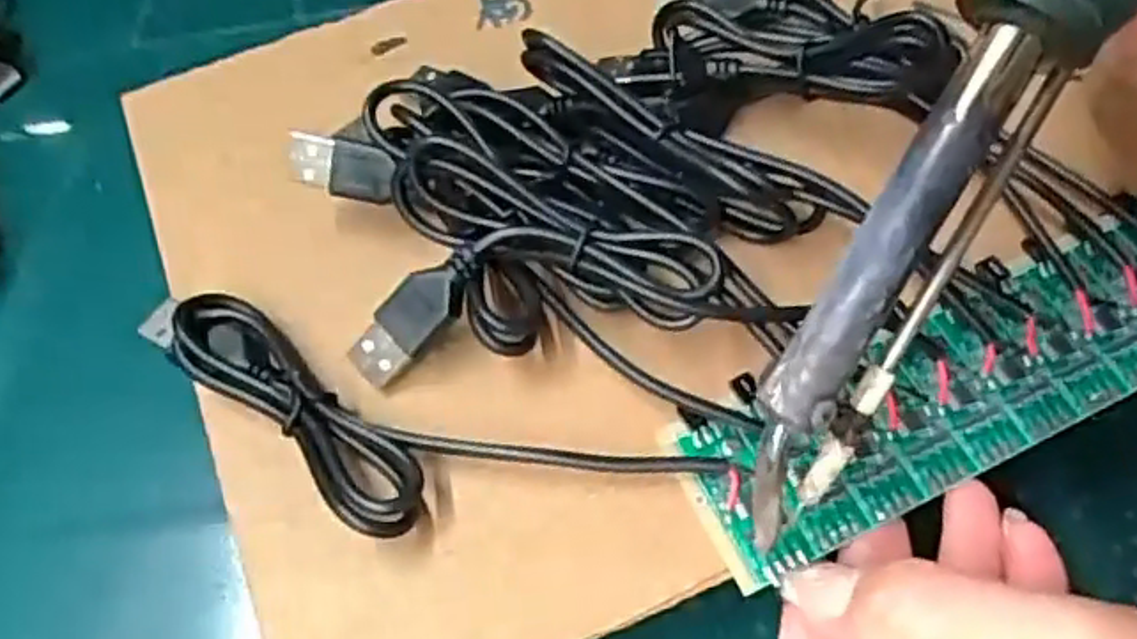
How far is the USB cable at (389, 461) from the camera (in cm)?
22.3
